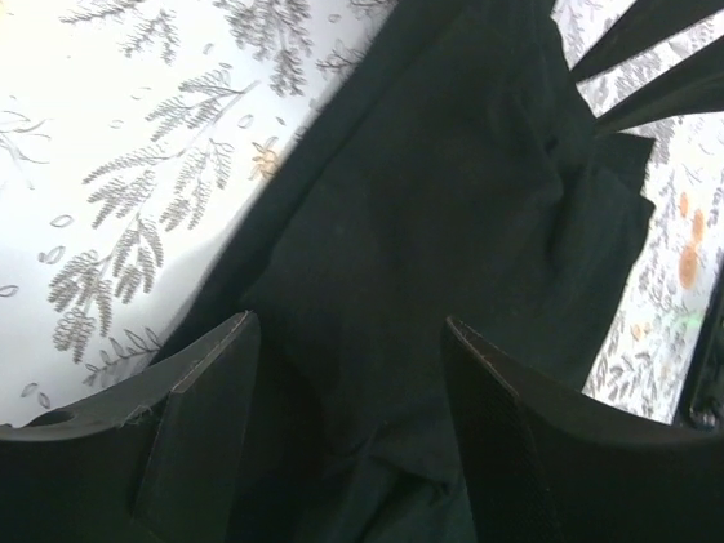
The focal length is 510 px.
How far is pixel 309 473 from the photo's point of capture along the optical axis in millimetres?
199

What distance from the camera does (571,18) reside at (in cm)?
31.0

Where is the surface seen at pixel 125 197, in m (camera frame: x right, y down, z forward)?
(-0.075, -0.023, 0.158)

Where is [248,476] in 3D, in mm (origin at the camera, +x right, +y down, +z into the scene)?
(-42, 75, 184)

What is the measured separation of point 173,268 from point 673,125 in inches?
16.26

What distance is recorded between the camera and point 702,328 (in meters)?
0.482

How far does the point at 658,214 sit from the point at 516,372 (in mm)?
372

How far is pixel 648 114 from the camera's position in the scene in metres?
0.181

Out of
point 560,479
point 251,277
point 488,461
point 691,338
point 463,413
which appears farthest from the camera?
point 691,338

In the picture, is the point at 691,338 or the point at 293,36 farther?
the point at 691,338

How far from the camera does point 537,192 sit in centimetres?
25.1

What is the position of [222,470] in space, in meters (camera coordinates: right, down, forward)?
(-0.031, 0.044, 0.111)

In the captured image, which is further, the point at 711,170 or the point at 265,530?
the point at 711,170

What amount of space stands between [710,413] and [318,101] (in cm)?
48.2

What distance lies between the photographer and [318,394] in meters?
0.196

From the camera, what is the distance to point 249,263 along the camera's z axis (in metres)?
0.184

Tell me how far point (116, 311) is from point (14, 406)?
3.8 cm

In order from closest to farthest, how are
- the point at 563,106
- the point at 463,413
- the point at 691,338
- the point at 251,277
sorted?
the point at 463,413 < the point at 251,277 < the point at 563,106 < the point at 691,338

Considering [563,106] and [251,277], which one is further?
[563,106]

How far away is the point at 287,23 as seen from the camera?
19.0 cm

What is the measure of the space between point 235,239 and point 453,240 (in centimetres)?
10.6

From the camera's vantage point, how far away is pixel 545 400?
8.5 centimetres

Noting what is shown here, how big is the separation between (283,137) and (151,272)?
70 millimetres
